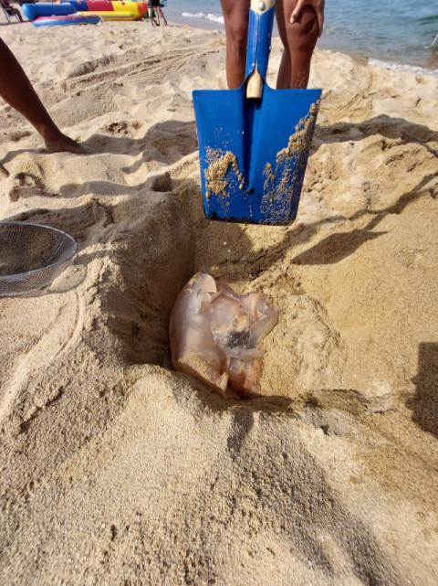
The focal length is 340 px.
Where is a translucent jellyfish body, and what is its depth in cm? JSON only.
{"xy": [220, 335], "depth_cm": 77.1}
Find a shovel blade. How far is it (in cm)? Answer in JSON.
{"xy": [254, 153], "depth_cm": 71.3}
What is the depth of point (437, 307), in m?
0.65
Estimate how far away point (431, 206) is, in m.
0.85
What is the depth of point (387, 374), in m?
0.61
